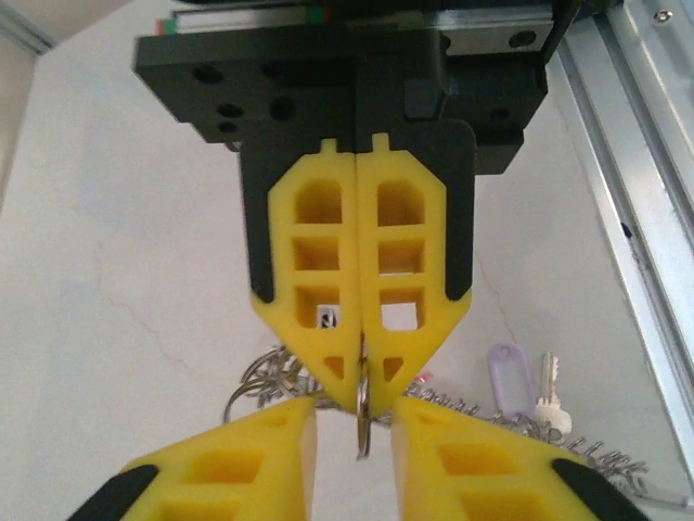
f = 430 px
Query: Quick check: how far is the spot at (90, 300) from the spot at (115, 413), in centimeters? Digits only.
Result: 13.3
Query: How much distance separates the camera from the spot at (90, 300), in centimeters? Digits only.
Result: 45.5
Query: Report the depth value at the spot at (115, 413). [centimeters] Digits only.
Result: 39.1
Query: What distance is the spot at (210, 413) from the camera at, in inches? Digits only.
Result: 13.7
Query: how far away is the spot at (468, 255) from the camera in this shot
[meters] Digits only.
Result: 0.094
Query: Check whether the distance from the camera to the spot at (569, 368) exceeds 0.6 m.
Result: no
